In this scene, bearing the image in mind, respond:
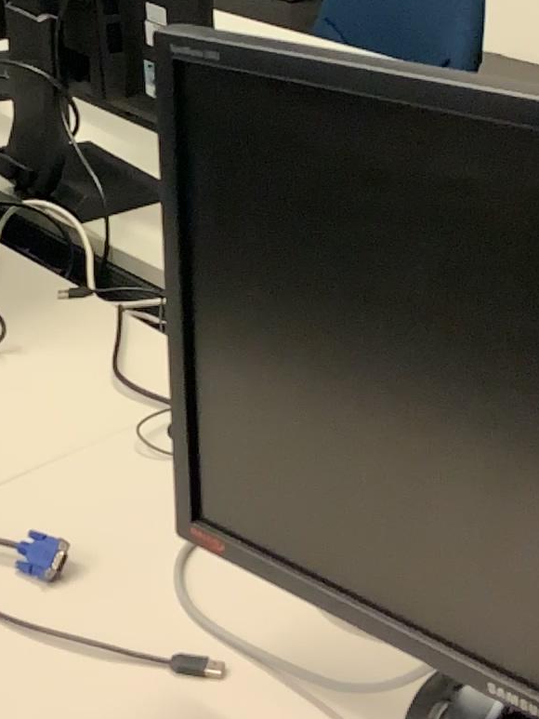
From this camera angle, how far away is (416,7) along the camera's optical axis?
251 cm

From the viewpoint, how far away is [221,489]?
100 cm

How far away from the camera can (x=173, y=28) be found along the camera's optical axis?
2.90 ft

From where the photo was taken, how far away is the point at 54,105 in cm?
212

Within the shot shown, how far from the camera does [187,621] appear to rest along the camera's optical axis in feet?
3.77

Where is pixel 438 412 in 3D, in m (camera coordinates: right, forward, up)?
(0.10, 0.85, -0.03)

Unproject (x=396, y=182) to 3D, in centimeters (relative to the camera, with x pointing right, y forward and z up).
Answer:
(7, 82, 10)

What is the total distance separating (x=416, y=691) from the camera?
3.44 feet

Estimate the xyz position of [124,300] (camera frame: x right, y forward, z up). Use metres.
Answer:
(-0.16, 1.68, 0.07)

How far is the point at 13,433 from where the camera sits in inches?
54.8

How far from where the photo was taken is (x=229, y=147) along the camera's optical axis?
0.90 metres

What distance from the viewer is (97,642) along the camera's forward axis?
3.71 ft
